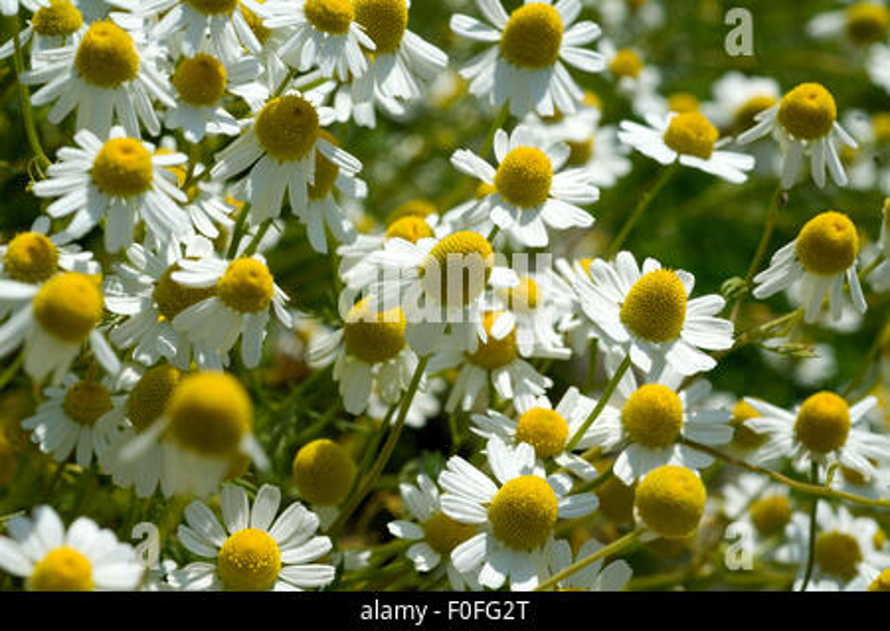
<question>dist pixel 487,424 to the yellow disc floret at 210,414?
Options: 72 mm | 105 mm</question>
<answer>72 mm</answer>
<question>Distance from camera: which is greater, the yellow disc floret at 210,414 or pixel 620,424?
Options: the yellow disc floret at 210,414 | pixel 620,424</question>
<answer>pixel 620,424</answer>
<question>Is the white daisy-like flower at 252,544 nearer than 260 mm to the camera or not?
Options: No | Yes</question>
<answer>Yes</answer>
<question>Tell me how far into the scene pixel 487,424 sits, measured from the camera.
Options: 134 mm | 228 mm</question>
<answer>228 mm</answer>
